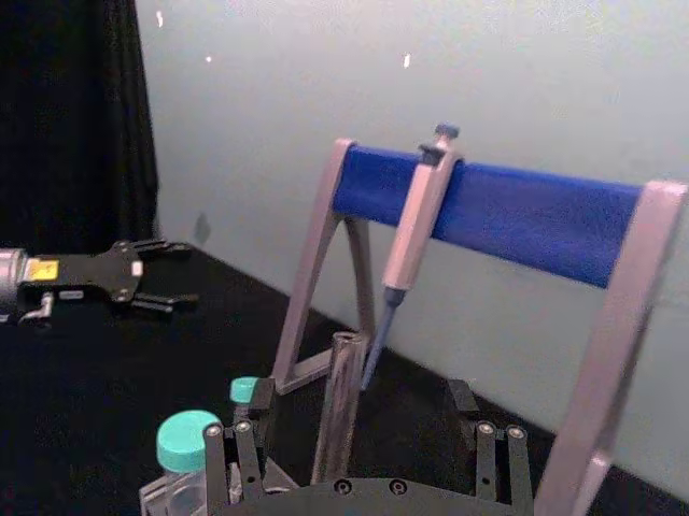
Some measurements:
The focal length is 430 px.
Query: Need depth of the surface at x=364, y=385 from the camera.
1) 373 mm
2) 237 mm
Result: 1
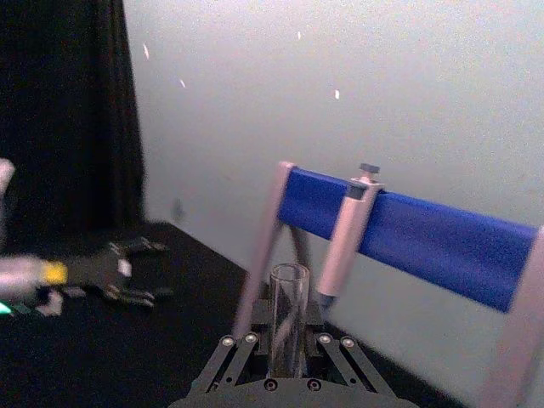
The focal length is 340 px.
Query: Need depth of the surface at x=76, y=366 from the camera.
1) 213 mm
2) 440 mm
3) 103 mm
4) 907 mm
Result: 2
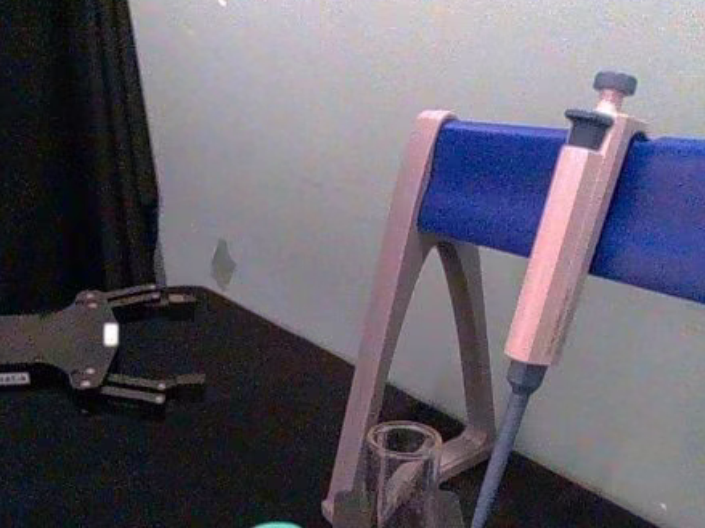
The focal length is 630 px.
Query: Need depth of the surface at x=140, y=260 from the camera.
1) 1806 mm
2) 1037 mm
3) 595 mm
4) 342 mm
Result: 2
